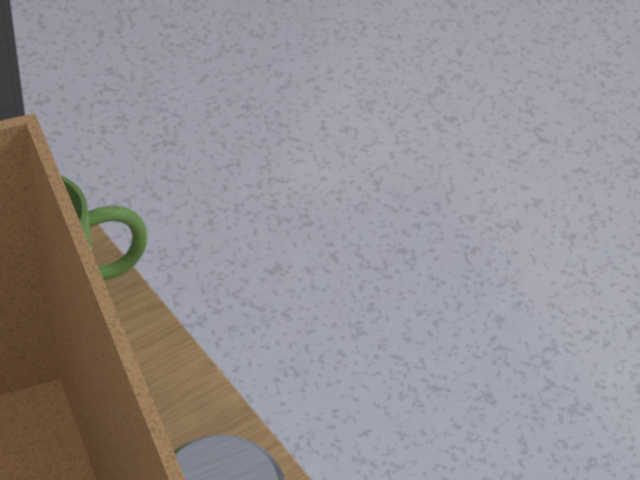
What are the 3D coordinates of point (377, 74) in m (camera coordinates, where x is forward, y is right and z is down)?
(2.470, 0.104, -0.301)

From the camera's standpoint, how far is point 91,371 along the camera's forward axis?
696 mm

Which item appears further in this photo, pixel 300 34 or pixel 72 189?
pixel 300 34

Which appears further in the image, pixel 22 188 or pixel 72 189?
pixel 72 189

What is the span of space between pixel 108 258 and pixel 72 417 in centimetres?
13.2

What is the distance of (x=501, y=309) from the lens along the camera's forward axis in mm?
2116

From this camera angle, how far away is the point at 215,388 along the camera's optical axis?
0.85 metres

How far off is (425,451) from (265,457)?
50.35 inches

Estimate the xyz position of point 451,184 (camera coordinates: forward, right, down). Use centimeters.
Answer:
(229.3, 22.2, -9.4)

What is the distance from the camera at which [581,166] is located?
7.685 feet

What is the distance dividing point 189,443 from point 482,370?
1.39 metres

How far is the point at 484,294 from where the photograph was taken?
213.4cm

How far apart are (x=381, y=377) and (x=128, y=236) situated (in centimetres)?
47.4

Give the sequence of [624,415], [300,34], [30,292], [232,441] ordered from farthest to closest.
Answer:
[300,34] > [624,415] > [30,292] > [232,441]

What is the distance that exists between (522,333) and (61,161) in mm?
813

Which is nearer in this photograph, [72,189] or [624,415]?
[72,189]

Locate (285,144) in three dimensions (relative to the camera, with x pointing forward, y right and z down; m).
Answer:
(2.332, -0.059, -0.164)

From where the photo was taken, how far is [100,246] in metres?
0.93

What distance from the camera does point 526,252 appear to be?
220.0cm

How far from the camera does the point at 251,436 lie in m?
0.83

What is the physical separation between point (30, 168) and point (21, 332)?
0.13m

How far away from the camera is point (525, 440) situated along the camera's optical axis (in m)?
1.95

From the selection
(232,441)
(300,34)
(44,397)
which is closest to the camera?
(232,441)
